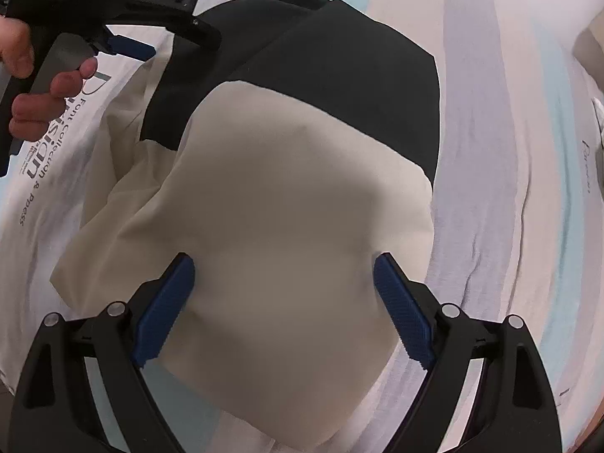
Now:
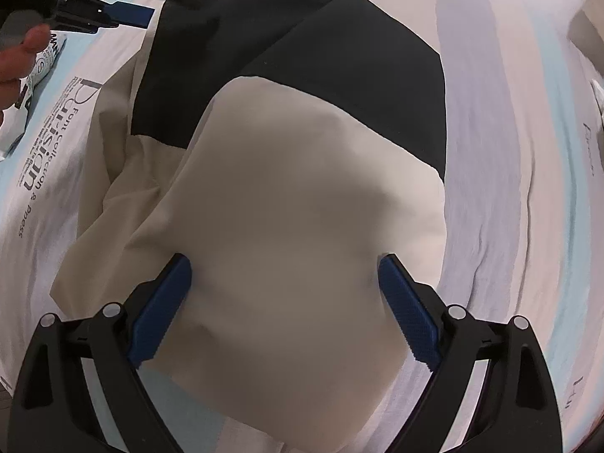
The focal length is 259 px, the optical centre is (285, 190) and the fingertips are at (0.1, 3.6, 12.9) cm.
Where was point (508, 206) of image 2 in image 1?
[503, 215]
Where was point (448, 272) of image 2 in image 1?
[442, 276]
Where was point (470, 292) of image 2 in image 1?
[462, 297]
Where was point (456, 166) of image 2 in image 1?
[454, 172]
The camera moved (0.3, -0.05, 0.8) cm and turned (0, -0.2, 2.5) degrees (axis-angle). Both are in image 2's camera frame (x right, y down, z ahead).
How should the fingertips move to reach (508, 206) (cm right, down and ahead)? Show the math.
Same point in image 1: (503, 215)
Lens distortion: too large to triangulate
Depth by eye: about 20.6 cm
Right of the camera: about 24.4 cm
Down from the camera: about 1.8 cm
From the fingertips = (right, down, depth) - fingertips = (24.4, 1.8, 20.6) - (0.1, 3.6, 12.9) = (24.3, -1.8, 7.7) cm
Between the fingers? no
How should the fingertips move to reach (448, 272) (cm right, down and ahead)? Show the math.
Same point in image 1: (442, 276)
Lens distortion: too large to triangulate
Depth by eye: about 20.1 cm
Right of the camera: about 15.4 cm
Down from the camera: about 7.7 cm
From the fingertips = (right, down, depth) - fingertips = (15.4, 7.7, 20.1) - (0.1, 3.6, 12.9) = (15.3, 4.1, 7.2) cm
Between the fingers? no
